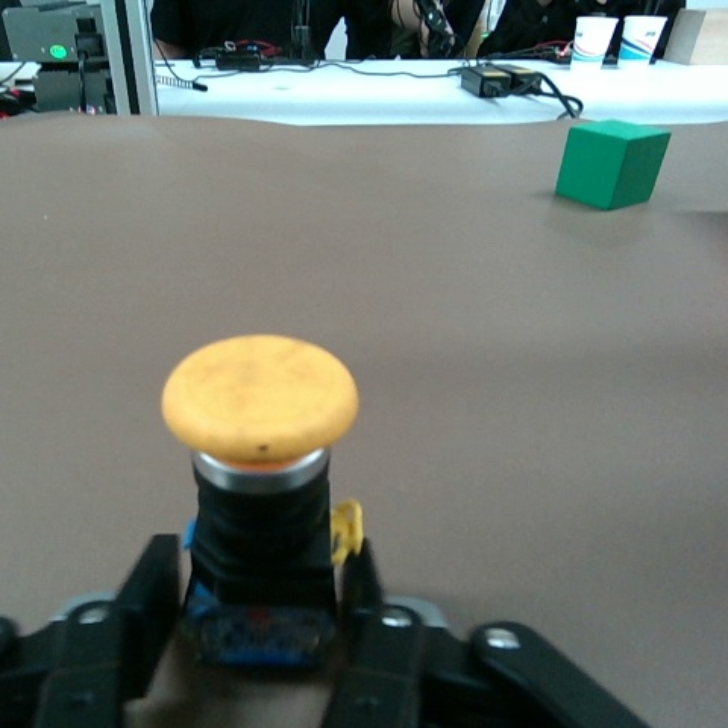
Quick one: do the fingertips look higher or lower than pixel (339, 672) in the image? higher
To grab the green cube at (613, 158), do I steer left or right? right
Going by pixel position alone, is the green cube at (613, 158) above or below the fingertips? above
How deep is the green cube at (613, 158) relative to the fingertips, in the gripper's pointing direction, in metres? roughly 0.26 m
